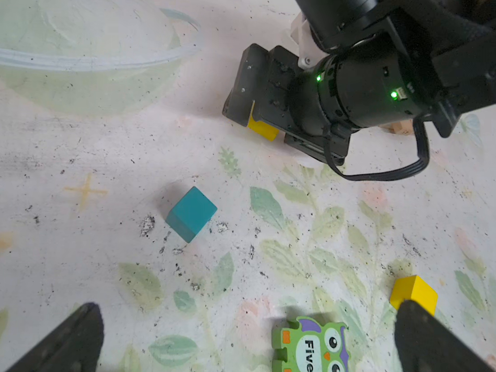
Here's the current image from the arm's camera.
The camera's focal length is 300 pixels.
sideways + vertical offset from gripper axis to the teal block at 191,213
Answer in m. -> Left: 0.048 m and down: 0.075 m.
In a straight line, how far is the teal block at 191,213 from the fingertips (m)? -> Around 0.173 m.
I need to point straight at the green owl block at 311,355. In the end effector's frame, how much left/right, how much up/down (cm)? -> Right: 5.3 cm and down: 17.5 cm.
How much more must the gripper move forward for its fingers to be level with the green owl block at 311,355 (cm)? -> Around 9.4 cm.
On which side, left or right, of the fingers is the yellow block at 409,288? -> Right.
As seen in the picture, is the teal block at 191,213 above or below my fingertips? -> Above.
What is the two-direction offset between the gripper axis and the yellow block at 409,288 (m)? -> Right: 0.172 m and down: 0.181 m.
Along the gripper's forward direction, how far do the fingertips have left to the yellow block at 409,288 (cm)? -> Around 16.2 cm.
